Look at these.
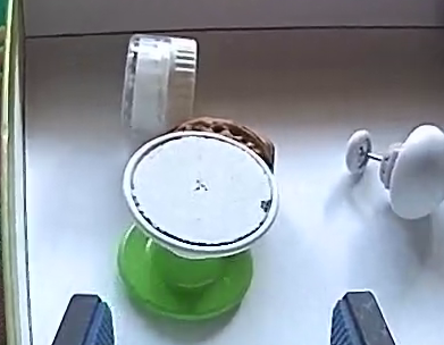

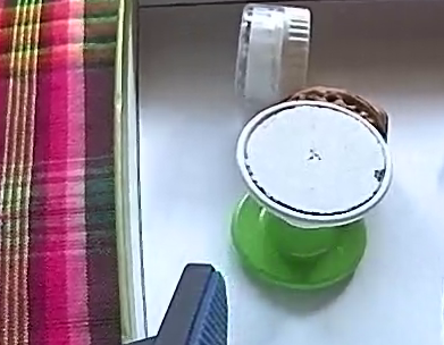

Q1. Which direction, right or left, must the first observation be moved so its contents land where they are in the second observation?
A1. right

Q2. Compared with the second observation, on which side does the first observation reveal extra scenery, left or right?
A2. right

